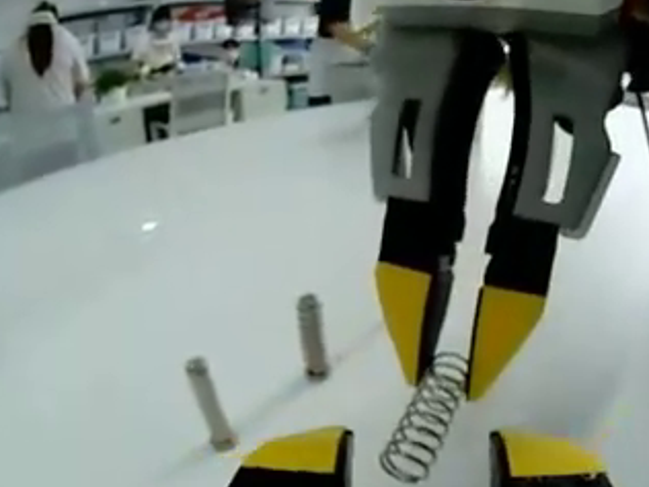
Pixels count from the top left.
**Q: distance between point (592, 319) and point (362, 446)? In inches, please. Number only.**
8

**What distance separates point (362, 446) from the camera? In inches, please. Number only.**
9

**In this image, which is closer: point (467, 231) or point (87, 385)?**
point (87, 385)

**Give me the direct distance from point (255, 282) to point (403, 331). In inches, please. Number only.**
10

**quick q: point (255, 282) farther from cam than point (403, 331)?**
yes

